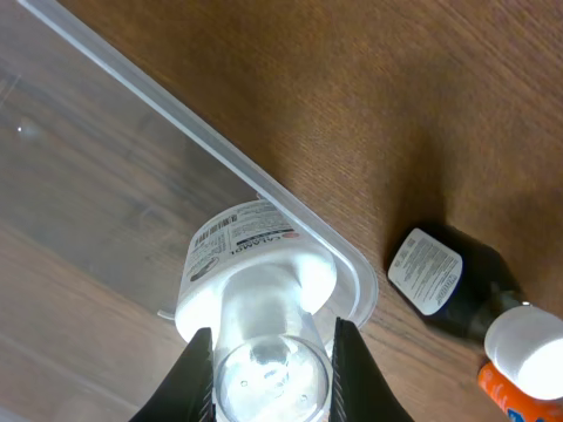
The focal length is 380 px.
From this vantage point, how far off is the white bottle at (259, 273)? about 10.9 centimetres
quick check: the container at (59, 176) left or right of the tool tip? left
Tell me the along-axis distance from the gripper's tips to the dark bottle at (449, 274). about 8.5 centimetres
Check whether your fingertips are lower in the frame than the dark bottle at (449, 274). yes
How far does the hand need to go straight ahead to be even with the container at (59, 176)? about 12.9 centimetres
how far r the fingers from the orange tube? about 25.5 centimetres
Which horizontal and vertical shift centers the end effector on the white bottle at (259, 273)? 0.2 centimetres right / 0.9 centimetres up
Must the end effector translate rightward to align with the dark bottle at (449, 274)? yes
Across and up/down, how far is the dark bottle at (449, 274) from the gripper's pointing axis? 9.7 centimetres right / 3.5 centimetres down
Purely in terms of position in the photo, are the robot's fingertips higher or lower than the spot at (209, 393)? higher
